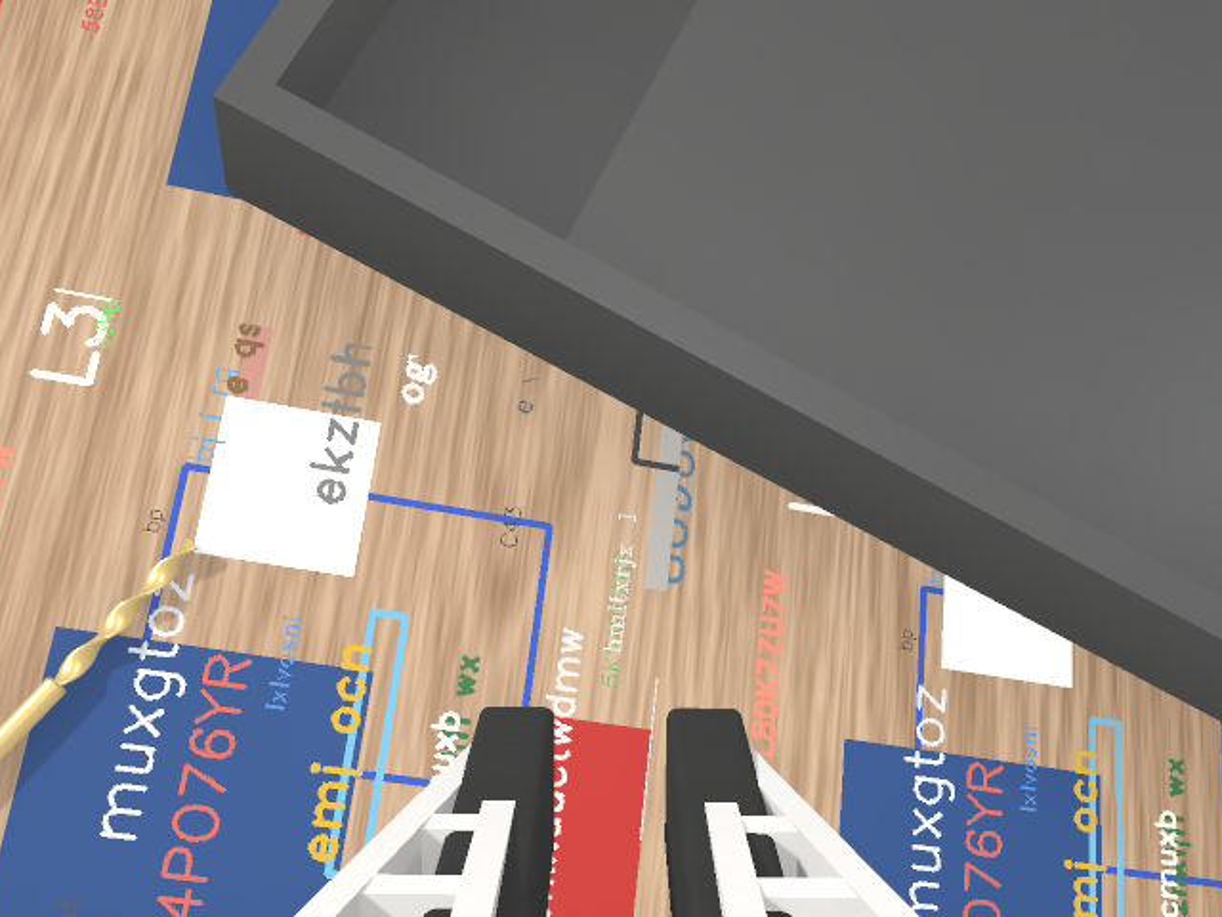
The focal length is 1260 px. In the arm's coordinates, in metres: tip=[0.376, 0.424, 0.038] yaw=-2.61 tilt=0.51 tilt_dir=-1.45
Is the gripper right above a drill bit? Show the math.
Drill bit: pixel (52, 688)
Going straight down, the gripper lands at: (458, 802)
Error right in the image ≈ -0.073 m
Error up in the image ≈ 0.018 m
Image right, in the arm's axes = (cos(yaw), sin(yaw)) = (cos(-2.61), sin(-2.61)) = (-0.862, -0.507)
Image up, in the arm's axes = (-sin(yaw), cos(yaw)) = (0.507, -0.862)
Move = error right × image right + error up × image up = -0.073 × (-0.862, -0.507) + 0.018 × (0.507, -0.862) = (0.072, 0.021) m
Target = tip + move = (0.376, 0.424) + (0.072, 0.021) = (0.448, 0.445) m
Distance to move = √(0.072² + 0.021²) = 0.075 m
Lined up (within 0.02 m)? 0.075 ≥ 0.02, so no
